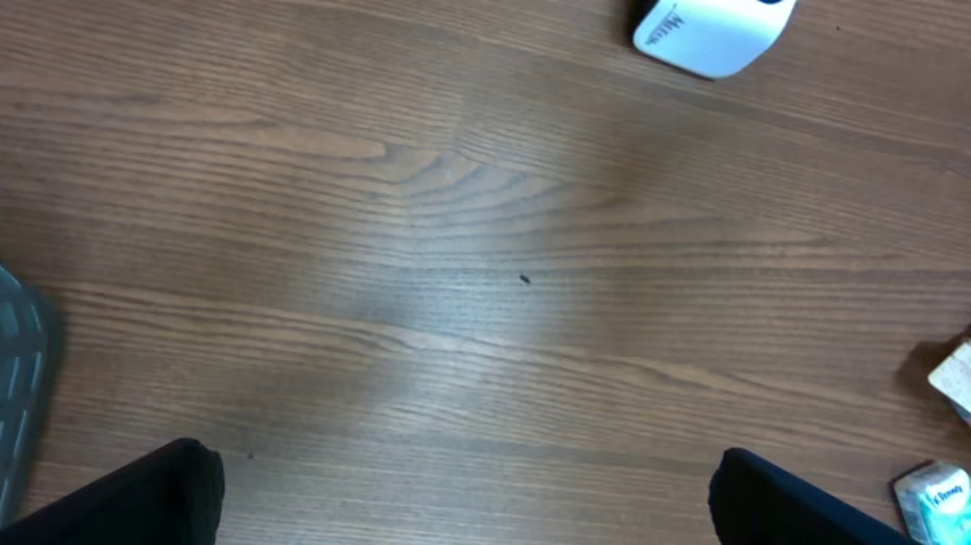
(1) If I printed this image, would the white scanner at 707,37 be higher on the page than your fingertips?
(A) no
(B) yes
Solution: B
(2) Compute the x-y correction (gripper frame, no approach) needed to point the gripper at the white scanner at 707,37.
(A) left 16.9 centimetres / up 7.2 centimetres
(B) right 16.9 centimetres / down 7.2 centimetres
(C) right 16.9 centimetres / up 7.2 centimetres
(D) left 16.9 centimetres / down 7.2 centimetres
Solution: C
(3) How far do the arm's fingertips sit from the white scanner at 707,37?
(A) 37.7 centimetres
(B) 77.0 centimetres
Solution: A
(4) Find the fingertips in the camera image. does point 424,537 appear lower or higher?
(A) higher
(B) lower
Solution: B
